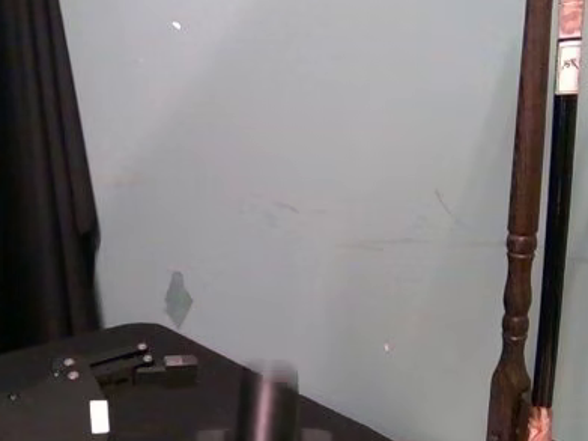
Tell me how far into the scene the surface at column 447, row 197 sits, measured from the camera.
About 44.5 centimeters.
Depth of the surface at column 290, row 282 from the viewer?
Its depth is about 58.3 centimeters.
I want to know how far the surface at column 272, row 124 is from the camera.
Close to 57.2 centimeters.
How far from the camera would you say the surface at column 178, row 41 is?
The depth is 66.5 centimeters.
How much larger is the depth of the surface at column 202, row 48 than that of the surface at column 196, row 423?
The surface at column 202, row 48 is farther by 11.6 centimeters.
What is the depth value of the surface at column 481, row 56?
41.5 centimeters from the camera.
For the log: distance between the surface at column 272, row 124 and the surface at column 178, row 41?
That's roughly 18.0 centimeters.
